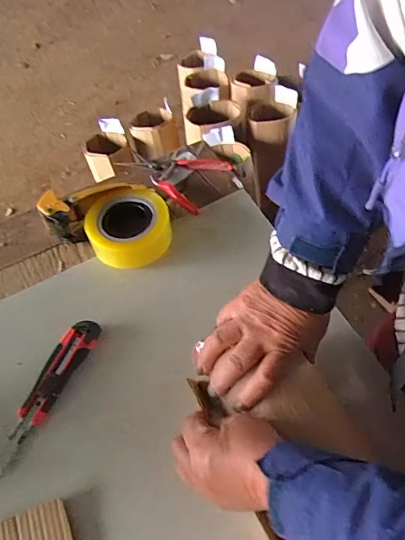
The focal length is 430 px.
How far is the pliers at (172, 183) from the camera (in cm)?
70.9
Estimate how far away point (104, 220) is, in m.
0.599
